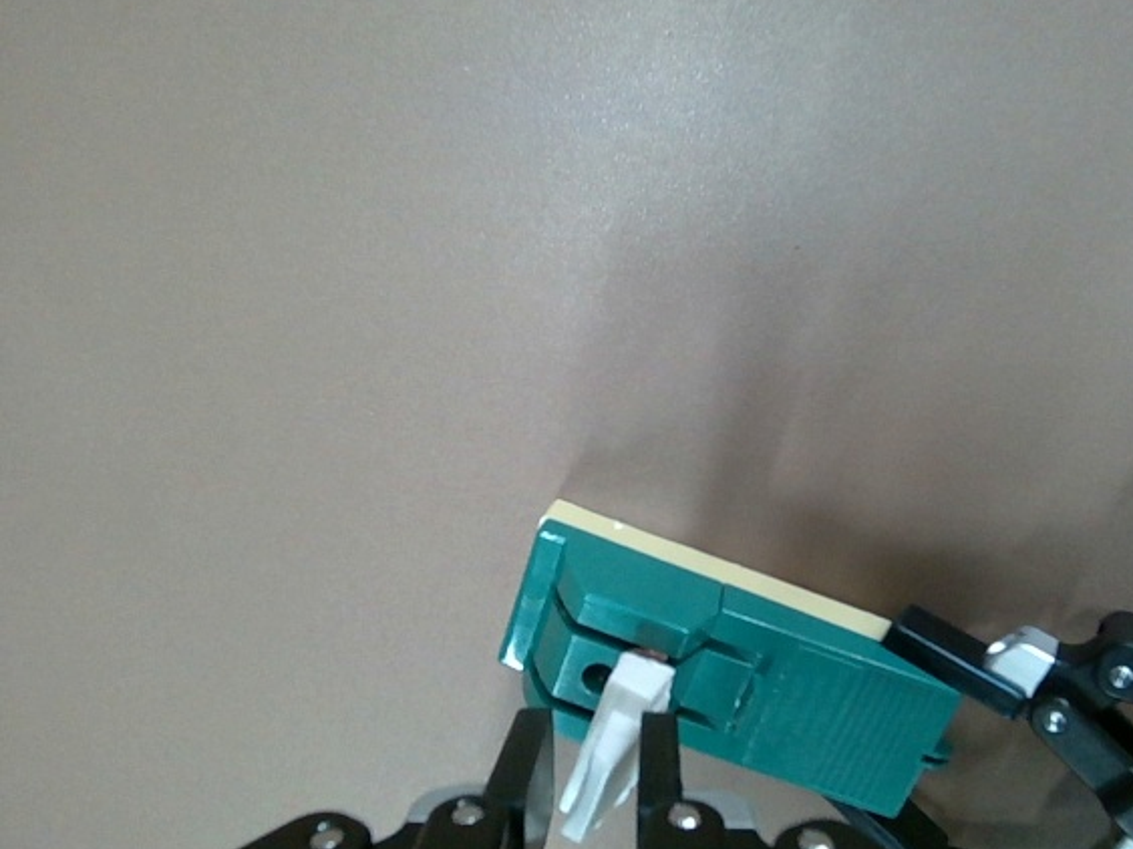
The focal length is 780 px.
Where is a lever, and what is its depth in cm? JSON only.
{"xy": [614, 741], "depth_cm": 17.5}
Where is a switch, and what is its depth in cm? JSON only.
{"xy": [805, 685], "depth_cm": 19.9}
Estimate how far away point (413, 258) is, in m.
0.213
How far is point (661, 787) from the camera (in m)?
0.129
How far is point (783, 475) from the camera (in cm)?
21.6
